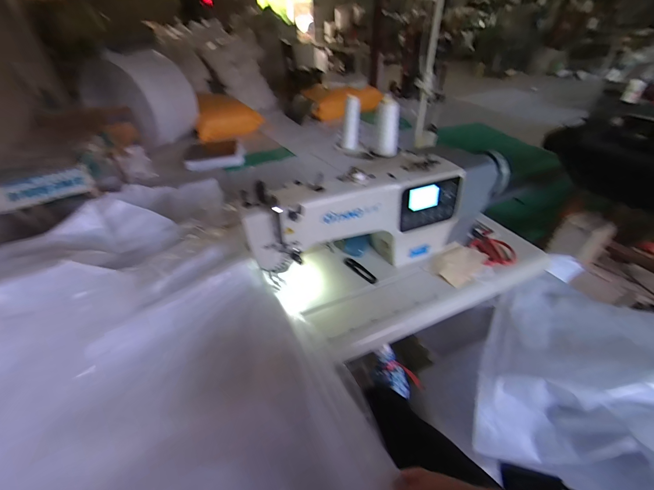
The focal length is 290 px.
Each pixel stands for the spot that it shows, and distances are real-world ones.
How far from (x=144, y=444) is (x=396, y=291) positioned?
0.55 m

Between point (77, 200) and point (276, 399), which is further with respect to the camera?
point (77, 200)

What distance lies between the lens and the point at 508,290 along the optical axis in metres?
0.86

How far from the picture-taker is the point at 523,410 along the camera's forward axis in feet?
2.33

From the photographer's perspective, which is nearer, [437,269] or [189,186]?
[437,269]

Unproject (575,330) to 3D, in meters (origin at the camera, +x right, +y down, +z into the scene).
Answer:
(0.653, 0.224, 0.755)

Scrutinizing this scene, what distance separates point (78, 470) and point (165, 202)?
1.60 m

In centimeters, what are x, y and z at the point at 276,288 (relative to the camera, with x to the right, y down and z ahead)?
(-11.4, 9.9, 64.7)

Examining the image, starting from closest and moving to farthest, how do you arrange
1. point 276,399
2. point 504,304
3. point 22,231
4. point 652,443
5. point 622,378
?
point 276,399 → point 652,443 → point 622,378 → point 504,304 → point 22,231

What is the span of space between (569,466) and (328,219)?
0.81 meters

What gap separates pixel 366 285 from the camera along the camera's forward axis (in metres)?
0.66

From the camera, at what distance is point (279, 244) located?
52.3 cm

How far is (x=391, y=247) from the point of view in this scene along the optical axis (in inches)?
26.14

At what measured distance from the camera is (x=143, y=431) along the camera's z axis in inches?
19.93

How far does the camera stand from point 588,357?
0.69m

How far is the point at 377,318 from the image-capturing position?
23.43 inches

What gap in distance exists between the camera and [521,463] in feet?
2.30

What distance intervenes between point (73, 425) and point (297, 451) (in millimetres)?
338

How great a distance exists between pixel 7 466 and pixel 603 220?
7.071ft

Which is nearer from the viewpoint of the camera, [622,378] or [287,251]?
[287,251]

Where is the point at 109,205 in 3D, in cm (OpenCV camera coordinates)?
(-52.3, -9.4, 69.1)

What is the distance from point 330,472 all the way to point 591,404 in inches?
24.73

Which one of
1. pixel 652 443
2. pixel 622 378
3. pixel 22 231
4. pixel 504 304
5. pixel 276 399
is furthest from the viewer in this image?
pixel 22 231
